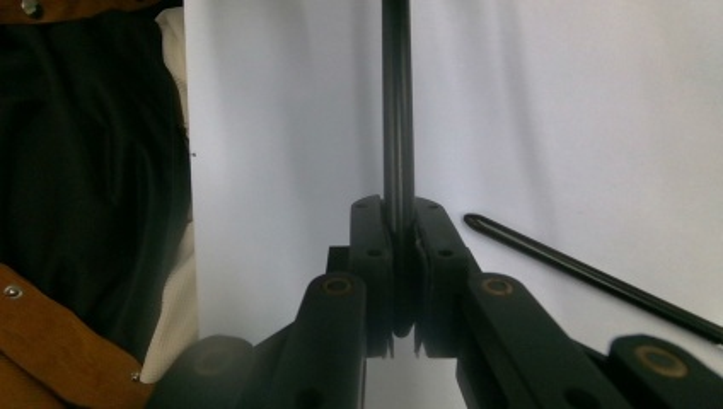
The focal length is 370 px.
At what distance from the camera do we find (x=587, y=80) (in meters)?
0.16

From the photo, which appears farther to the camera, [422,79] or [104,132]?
[104,132]

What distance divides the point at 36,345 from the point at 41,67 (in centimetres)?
18.6

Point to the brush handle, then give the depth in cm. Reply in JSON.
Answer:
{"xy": [396, 128], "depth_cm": 9.4}

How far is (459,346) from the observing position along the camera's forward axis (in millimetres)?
77

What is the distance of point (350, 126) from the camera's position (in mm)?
175

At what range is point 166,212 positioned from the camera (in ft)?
0.84

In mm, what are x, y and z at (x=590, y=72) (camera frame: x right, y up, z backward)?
(99, 56, -158)

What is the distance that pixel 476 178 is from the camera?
0.16 metres

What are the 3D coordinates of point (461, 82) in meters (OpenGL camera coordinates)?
(0.045, 0.055, -0.168)

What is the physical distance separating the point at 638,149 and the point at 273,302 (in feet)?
0.57

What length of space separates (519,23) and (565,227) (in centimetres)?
9.3

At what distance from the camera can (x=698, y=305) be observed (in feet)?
0.47

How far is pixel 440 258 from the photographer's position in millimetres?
76

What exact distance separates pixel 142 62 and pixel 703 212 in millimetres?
356

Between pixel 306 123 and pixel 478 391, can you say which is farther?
pixel 306 123

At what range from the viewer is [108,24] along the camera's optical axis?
30.1 centimetres

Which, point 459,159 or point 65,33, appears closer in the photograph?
point 459,159
